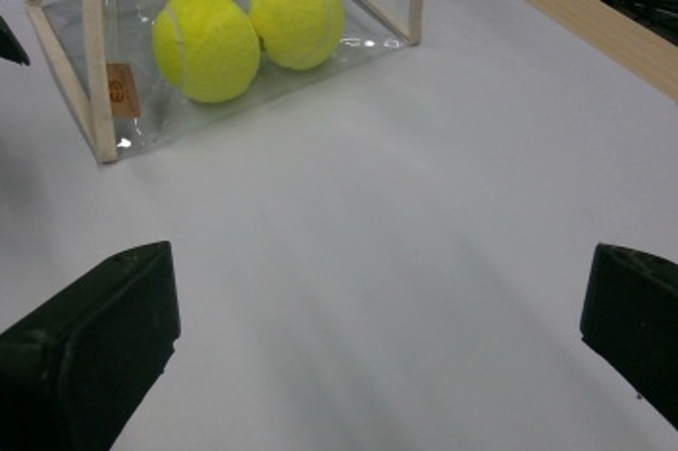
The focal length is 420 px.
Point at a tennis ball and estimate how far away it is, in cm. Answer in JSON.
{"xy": [205, 35], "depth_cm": 24.2}
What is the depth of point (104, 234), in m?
0.237
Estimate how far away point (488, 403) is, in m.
0.191
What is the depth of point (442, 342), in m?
0.206
